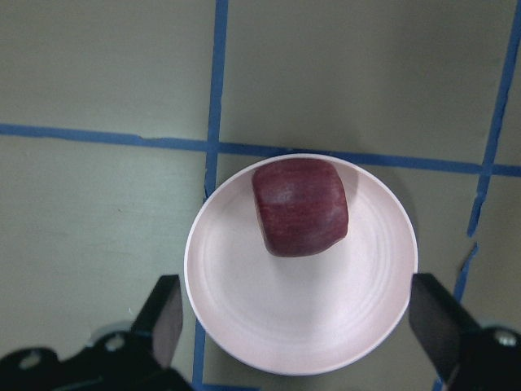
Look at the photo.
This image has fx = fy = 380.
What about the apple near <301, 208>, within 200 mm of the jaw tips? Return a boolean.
true

